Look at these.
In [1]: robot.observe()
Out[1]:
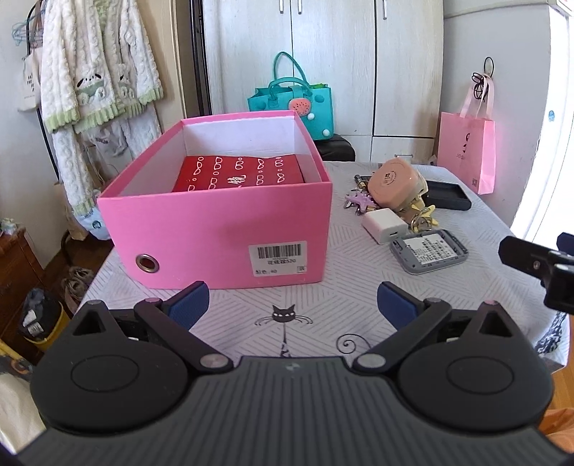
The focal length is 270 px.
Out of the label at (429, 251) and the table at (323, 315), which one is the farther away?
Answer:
label
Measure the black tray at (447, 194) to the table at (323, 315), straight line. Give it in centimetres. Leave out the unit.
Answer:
32.4
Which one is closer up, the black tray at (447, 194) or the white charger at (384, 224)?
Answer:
white charger
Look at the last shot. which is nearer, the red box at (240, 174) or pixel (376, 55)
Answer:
red box at (240, 174)
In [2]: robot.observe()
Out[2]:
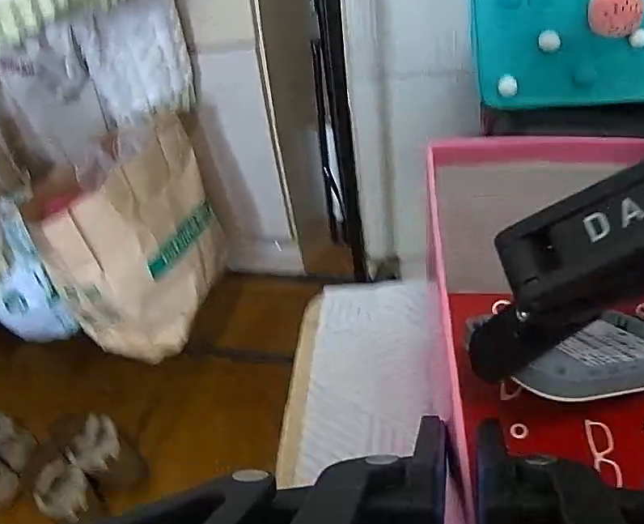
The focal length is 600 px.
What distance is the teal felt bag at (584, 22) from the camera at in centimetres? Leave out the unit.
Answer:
67.8
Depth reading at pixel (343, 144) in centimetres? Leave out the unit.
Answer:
106.9
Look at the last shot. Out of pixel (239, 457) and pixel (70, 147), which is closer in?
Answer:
pixel (239, 457)
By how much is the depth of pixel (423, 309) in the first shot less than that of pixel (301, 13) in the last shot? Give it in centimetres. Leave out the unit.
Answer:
107.1
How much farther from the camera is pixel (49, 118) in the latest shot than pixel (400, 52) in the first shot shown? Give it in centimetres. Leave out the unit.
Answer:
23.6
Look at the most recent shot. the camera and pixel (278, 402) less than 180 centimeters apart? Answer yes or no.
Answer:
Yes
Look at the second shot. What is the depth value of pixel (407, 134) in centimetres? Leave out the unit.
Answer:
103.3
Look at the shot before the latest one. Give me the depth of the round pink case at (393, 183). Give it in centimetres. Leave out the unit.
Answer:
37.2
